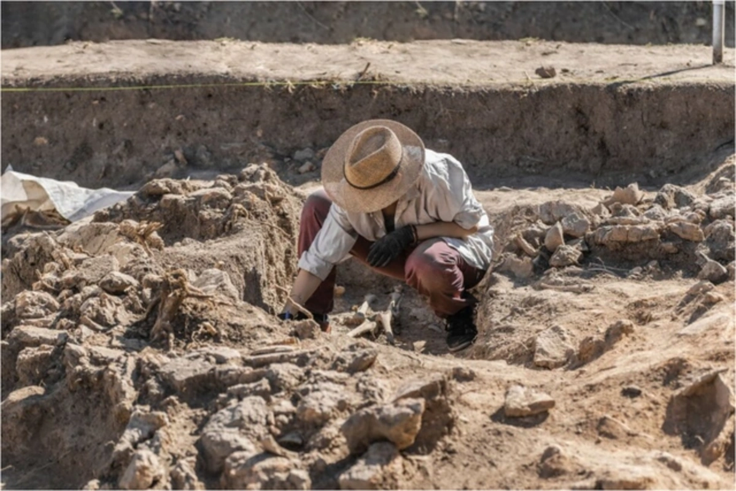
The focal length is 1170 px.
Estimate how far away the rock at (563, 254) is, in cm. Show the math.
Endpoints: (550, 256), (582, 255)
Real span ≈ 16.8 cm
Apparent span = √((582 − 550)² + (256 − 255)²) = 32 px
Distance = focal length × real span ÷ apparent span = 1170 × 16.8 ÷ 32 = 614.2 cm
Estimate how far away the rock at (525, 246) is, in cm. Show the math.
Endpoints: (515, 235), (536, 255)
Real span ≈ 16.3 cm
Apparent span = √((536 − 515)² + (255 − 235)²) = 29 px
Distance = focal length × real span ÷ apparent span = 1170 × 16.3 ÷ 29 = 657.6 cm
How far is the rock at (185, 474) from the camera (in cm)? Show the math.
Endpoints: (171, 483), (203, 483)
Real span ≈ 10.0 cm
Apparent span = 203 − 171 = 32 px
Distance = focal length × real span ÷ apparent span = 1170 × 10.0 ÷ 32 = 365.6 cm
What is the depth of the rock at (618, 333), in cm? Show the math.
Endpoints: (604, 340), (633, 323)
Real span ≈ 13.8 cm
Apparent span = √((633 − 604)² + (340 − 323)²) = 34 px
Distance = focal length × real span ÷ apparent span = 1170 × 13.8 ÷ 34 = 474.9 cm
